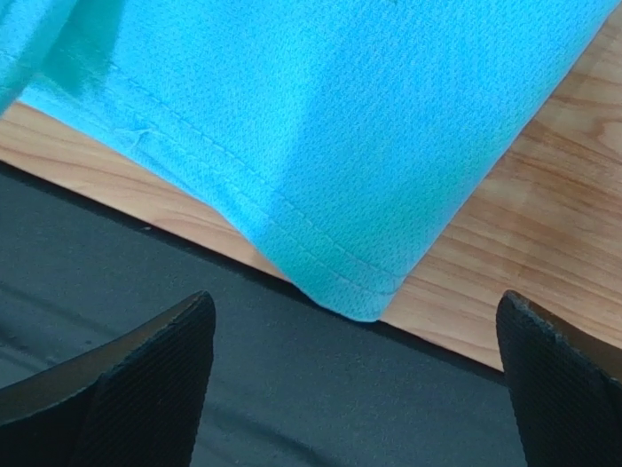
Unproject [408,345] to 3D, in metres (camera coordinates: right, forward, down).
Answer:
(0.029, 0.166, 0.033)

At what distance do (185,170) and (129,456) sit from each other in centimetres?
7.9

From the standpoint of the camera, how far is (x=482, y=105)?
0.13 meters

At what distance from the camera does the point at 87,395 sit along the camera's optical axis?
0.09 meters

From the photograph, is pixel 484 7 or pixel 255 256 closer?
pixel 484 7

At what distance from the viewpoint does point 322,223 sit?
0.487 feet

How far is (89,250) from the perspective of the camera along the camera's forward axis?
0.587ft

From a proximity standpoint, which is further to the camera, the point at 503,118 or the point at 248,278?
the point at 248,278

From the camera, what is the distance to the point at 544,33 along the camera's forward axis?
118 millimetres

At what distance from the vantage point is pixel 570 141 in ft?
0.43

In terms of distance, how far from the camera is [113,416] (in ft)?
0.30

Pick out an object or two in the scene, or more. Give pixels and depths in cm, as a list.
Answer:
- shirt (334, 79): 13.5 cm

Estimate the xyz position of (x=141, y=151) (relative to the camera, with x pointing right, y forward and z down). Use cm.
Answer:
(-4.4, 15.7, -2.2)

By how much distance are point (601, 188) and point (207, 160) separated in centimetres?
10.0

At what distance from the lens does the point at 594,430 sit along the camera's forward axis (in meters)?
0.08

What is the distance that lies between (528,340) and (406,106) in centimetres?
6.0

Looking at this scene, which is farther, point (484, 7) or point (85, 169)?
point (85, 169)

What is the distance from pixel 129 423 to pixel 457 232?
9.2 cm
